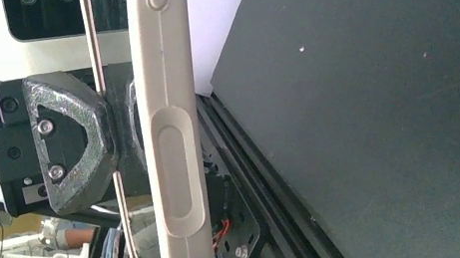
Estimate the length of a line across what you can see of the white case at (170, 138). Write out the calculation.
Actual span ≈ 1.1 cm
Opposite edges: (144, 141), (198, 135)
Apparent span = √((198 - 144)² + (141 - 135)²) = 54 px
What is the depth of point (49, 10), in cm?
18.7
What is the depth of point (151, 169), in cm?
8.1
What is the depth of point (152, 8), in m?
0.07
